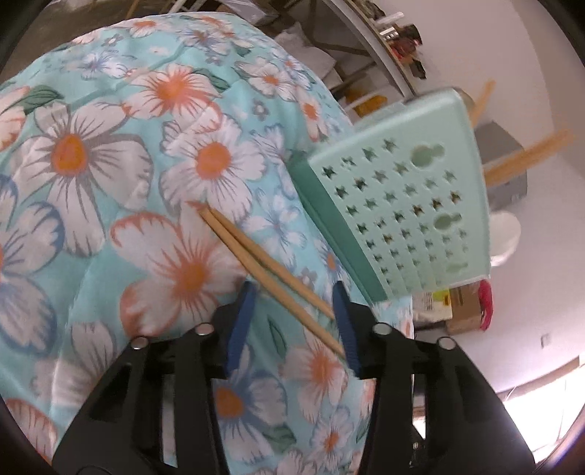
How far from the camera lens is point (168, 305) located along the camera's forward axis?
75mm

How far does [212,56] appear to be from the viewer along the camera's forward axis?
0.422ft

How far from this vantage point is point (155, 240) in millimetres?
77

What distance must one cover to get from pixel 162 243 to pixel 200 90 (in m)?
0.096

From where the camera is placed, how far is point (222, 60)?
13.5 cm

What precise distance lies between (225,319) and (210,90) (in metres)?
0.131

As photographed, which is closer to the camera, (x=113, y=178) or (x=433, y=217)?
(x=113, y=178)

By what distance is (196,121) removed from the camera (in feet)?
0.332

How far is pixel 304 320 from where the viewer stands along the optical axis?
12.7cm

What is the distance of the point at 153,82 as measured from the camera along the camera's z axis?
86mm

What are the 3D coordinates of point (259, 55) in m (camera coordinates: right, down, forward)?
(-0.036, -0.185, 0.179)

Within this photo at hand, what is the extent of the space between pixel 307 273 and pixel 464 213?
0.130 meters

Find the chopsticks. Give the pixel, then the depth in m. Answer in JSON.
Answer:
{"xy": [256, 256], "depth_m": 0.116}

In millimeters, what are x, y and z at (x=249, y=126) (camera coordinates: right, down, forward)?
(-28, -69, 133)

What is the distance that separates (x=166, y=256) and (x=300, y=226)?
9.2 cm

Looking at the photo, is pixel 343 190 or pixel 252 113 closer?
pixel 252 113

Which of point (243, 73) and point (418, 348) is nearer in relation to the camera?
point (418, 348)

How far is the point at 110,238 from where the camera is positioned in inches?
2.44
